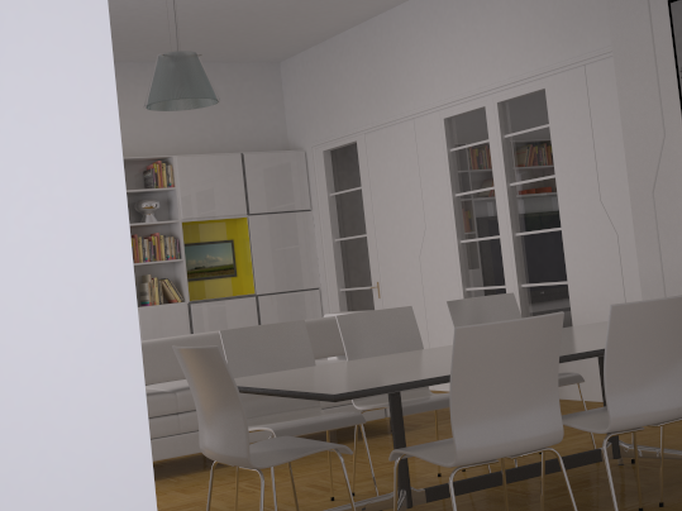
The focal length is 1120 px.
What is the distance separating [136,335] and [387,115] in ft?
30.3

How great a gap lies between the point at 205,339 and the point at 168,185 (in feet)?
14.2

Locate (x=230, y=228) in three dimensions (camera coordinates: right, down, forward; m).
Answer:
(-1.15, -0.29, 11.73)

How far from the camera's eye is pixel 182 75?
657cm

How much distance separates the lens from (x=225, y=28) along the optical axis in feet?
33.8

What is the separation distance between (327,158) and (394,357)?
642cm

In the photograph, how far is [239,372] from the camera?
5522mm

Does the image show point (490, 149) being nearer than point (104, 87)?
No

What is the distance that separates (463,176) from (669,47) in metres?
2.72

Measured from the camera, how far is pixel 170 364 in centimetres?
698

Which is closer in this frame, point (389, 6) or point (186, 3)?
point (186, 3)

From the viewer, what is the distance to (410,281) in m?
10.3

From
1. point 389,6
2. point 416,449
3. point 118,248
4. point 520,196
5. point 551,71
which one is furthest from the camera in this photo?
point 389,6

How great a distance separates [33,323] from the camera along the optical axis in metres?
1.27

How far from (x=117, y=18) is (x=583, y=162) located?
414 cm

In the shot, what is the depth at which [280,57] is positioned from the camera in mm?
11952

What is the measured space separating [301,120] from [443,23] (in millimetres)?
2764

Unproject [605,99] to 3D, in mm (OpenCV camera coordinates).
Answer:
(1879, -1111, 7924)

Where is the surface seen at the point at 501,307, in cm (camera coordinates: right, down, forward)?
(92, 30, 640)

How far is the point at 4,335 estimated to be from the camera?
125cm

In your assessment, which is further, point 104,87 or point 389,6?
point 389,6

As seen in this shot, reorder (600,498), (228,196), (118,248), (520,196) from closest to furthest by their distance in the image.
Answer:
(118,248)
(600,498)
(520,196)
(228,196)

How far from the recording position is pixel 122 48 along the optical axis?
35.1 ft
